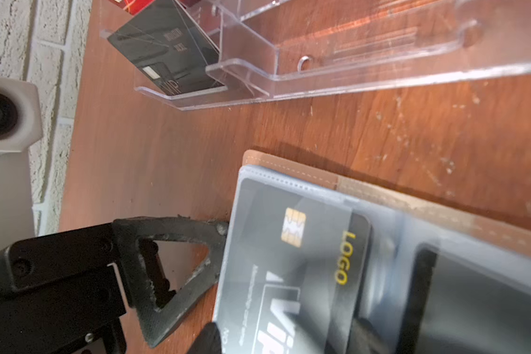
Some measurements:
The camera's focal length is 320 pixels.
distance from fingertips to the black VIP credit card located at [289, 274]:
21 millimetres
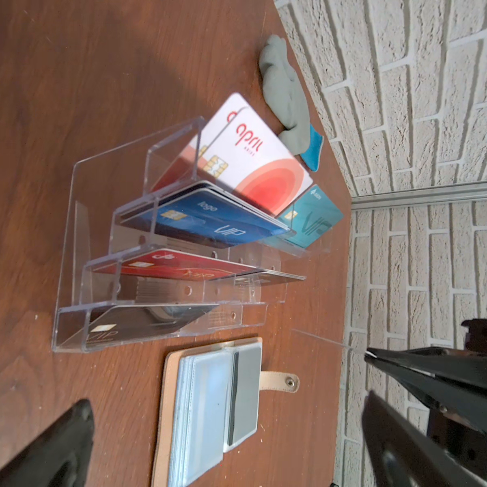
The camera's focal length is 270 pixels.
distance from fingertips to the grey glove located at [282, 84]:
375 millimetres
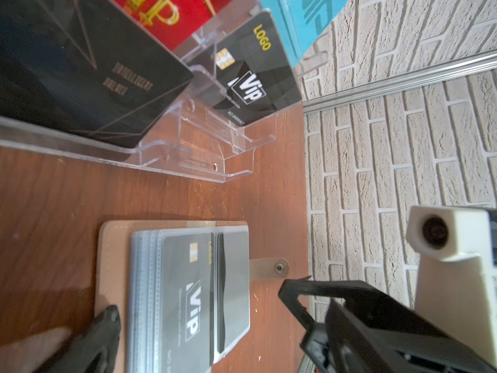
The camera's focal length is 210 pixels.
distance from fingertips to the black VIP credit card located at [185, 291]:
41 millimetres
